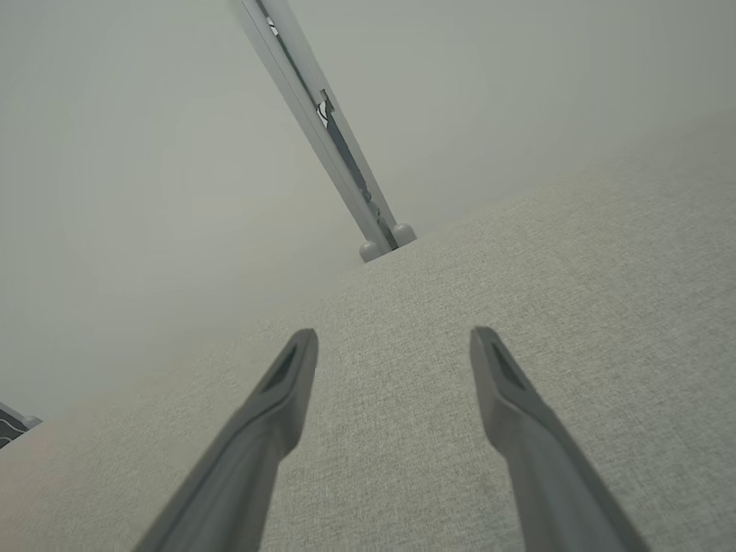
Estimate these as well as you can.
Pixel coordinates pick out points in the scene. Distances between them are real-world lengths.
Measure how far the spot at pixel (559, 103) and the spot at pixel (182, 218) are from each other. ~688mm.
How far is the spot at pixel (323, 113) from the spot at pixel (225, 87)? ~150mm.
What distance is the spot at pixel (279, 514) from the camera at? ~189mm.
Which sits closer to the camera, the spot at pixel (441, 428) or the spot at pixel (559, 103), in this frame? The spot at pixel (441, 428).
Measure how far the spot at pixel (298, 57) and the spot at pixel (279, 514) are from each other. ~615mm.
